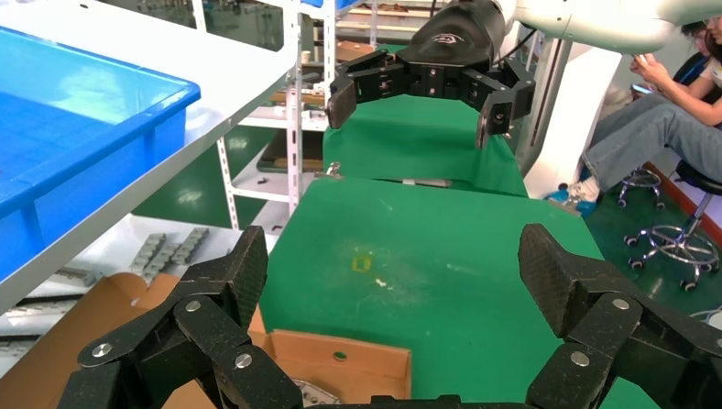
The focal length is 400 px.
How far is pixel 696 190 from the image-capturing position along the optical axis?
2351mm

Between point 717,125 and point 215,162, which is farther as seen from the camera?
point 215,162

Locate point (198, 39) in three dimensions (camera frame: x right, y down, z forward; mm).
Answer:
(-282, -285, 694)

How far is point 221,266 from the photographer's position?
0.418 feet

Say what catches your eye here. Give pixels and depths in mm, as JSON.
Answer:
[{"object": "seated person", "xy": [681, 123], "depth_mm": 1564}]

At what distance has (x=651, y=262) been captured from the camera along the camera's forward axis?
6.483 ft

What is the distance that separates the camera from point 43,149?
375 millimetres

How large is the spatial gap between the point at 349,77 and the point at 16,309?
2.300 feet

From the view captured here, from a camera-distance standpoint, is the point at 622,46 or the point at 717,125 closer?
the point at 622,46

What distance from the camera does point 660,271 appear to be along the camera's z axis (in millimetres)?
1924

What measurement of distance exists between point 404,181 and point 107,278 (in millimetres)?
1018

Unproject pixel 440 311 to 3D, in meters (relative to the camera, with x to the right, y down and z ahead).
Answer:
(0.120, 0.162, 0.599)

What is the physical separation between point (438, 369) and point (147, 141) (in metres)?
0.43

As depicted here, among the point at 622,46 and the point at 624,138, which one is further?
the point at 624,138

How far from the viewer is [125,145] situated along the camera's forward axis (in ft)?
1.04

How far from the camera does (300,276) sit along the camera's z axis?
647 millimetres

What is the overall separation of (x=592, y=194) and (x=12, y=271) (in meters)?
1.95

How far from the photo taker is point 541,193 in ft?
6.28
